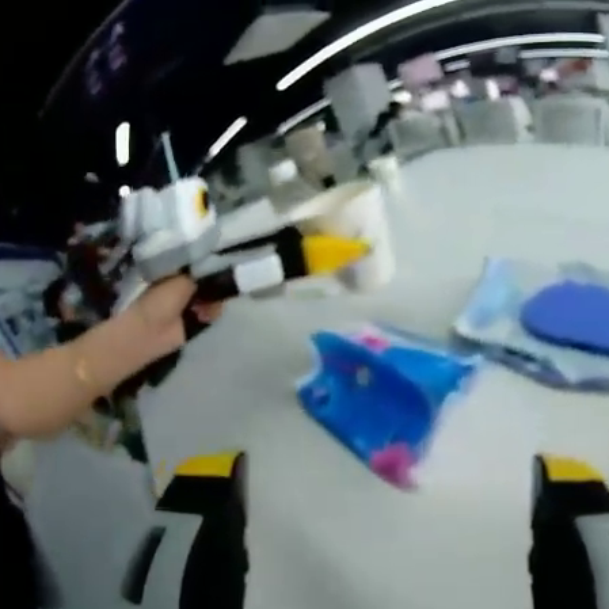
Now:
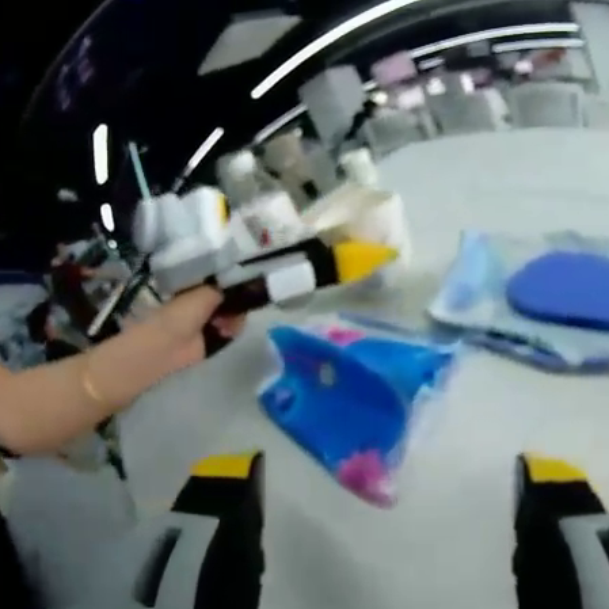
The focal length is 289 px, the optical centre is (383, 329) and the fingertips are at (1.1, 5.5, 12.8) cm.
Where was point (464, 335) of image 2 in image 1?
[484, 351]
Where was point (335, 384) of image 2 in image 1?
[370, 385]
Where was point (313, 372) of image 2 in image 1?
[350, 373]
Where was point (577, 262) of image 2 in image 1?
[584, 292]
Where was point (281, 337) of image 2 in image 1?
[322, 340]
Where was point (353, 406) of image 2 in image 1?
[384, 405]
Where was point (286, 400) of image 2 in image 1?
[323, 396]
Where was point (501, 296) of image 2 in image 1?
[516, 318]
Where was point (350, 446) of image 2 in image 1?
[382, 440]
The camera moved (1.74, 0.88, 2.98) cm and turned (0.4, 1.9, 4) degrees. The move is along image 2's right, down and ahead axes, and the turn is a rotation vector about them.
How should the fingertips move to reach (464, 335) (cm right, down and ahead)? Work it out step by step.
Same point in image 1: (484, 351)
Lens distortion: too large to triangulate
Estimated depth ≈ 18.8 cm
Right of the camera = (x − centre x) × depth / focal length = (464 − 383) × 18.8 / 289 = 5.3 cm
Down from the camera = (y − centre y) × depth / focal length = (335 − 329) × 18.8 / 289 = 0.4 cm
Offset = (right, down, depth) − fingertips = (5.3, 0.4, 18.8) − (1.1, 5.5, 12.8) = (4.2, -5.1, 6.0) cm
If I closed now, would that point be between the fingertips? no
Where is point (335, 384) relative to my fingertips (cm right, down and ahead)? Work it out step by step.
Same point in image 1: (370, 385)
Lens distortion: small
With the camera's turn undone = (370, 385) rotated by (-0.4, -1.9, -4) degrees = (364, 388)
Shift in x = 364 − 335 = 29 px
Pixels from centre = 364 − 383 = -19 px
Depth = (focal length × move right − pixels from centre × move ahead) / shift = (289 × 1.74 − (-19) × 2.98) / 29 = (502.86 − (-56.62)) / 29 = 559.48 / 29 = 19.3 cm
Right of the camera = (x − centre x) × depth / focal length = (335 − 383) × 19.3 / 289 = -3.2 cm
Down from the camera = (y − centre y) × depth / focal length = (384 − 329) × 19.3 / 289 = 3.7 cm
Offset = (right, down, depth) − fingertips = (-3.2, 3.7, 19.3) − (1.1, 5.5, 12.8) = (-4.3, -1.8, 6.5) cm
If I closed now, would that point be between the fingertips? no
